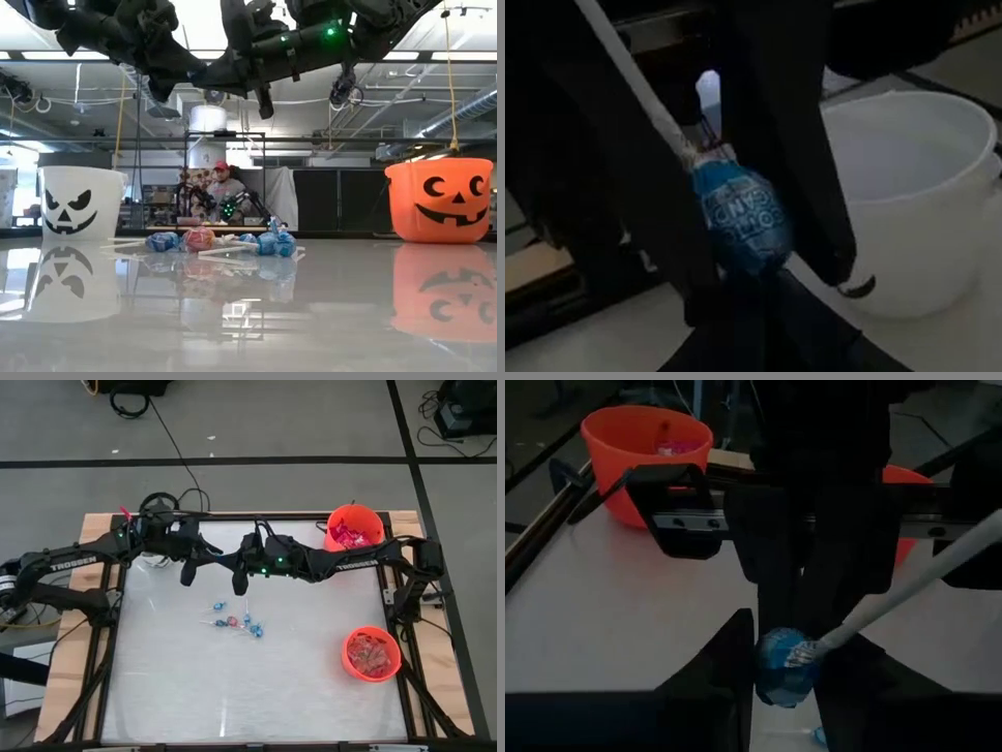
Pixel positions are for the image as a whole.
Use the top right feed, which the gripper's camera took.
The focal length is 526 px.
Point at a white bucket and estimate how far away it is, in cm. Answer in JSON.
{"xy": [912, 198], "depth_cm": 30.3}
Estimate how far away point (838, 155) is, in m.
0.43
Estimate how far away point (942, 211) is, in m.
0.31
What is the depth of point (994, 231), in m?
0.42
